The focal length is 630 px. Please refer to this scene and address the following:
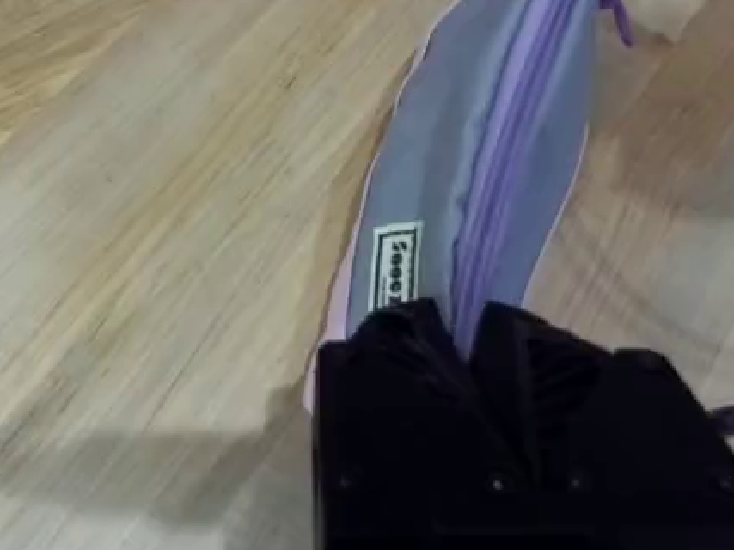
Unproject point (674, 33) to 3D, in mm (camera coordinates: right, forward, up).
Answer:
(168, 365, 133)

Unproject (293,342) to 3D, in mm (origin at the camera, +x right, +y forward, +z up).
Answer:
(-32, 269, -29)

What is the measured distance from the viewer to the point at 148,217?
0.902 ft

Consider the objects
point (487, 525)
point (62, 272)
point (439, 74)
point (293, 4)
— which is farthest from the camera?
point (293, 4)

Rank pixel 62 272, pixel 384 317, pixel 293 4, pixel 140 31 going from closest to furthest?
1. pixel 384 317
2. pixel 62 272
3. pixel 140 31
4. pixel 293 4

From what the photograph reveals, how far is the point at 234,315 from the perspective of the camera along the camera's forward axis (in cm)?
26.8

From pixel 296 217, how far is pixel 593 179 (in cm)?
15.0

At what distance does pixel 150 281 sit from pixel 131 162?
0.06 meters

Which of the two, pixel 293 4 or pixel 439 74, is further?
pixel 293 4

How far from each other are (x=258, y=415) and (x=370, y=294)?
0.08m

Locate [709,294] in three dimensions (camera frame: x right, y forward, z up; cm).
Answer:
(16.0, 31.4, -0.9)

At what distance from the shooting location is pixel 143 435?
0.24m

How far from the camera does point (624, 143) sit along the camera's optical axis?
0.33m

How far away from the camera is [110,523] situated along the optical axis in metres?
0.23

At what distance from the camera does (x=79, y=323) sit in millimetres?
254

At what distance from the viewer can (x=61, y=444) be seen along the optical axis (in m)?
0.24

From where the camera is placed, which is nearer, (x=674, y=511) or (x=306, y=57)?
(x=674, y=511)

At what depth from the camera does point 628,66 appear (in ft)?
1.15

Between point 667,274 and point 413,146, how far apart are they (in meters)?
0.16

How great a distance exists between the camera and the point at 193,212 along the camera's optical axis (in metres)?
0.28

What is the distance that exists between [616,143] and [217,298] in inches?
8.49

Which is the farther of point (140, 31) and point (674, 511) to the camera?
point (140, 31)
